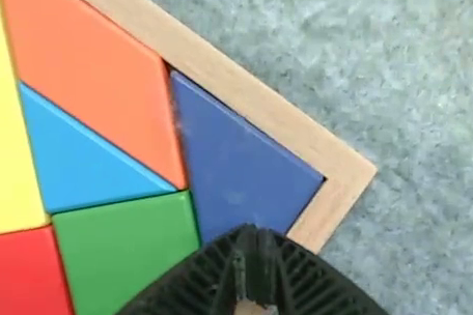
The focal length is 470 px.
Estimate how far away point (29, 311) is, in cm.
12.2
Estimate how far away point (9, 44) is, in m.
0.116
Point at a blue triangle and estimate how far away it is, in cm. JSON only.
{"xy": [83, 171], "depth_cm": 11.9}
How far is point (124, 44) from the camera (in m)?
0.118
